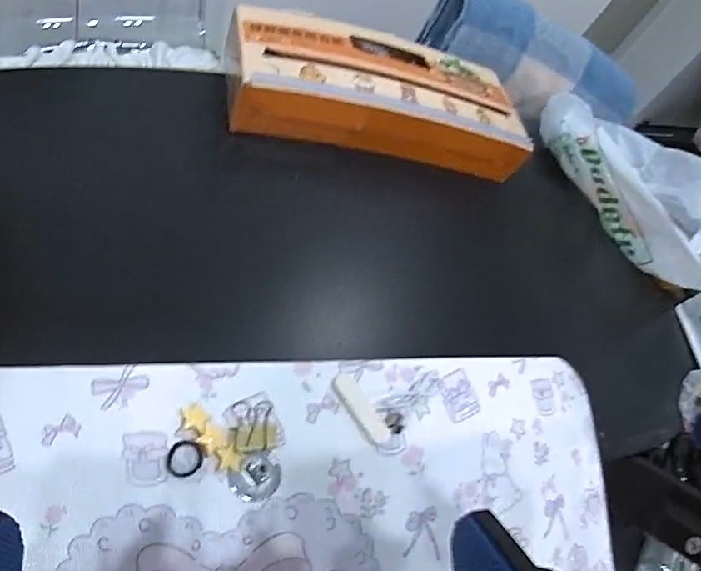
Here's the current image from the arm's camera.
1. Let me check the distance from the surface at x=648, y=478 to the surface at x=321, y=453. Reply in plain English.
In the real scene, the surface at x=648, y=478 and the surface at x=321, y=453 are separated by 271 mm, point to point.
2. Less than 200 mm from the camera: is that where the surface at x=325, y=154 is? True or false?
False
3. How much distance lies between the surface at x=495, y=363 and the surface at x=192, y=286, point to point? Reply in plain English.
Measured point to point, the surface at x=495, y=363 and the surface at x=192, y=286 are 289 mm apart.
4. How far does the camera sit from the surface at x=495, y=363? Reply in plain English.
From the lens, the surface at x=495, y=363 is about 479 mm away.
5. If I'm looking through this camera, how far away is the surface at x=648, y=478? Reply in plain English.
The camera sees the surface at x=648, y=478 at a depth of 131 mm.
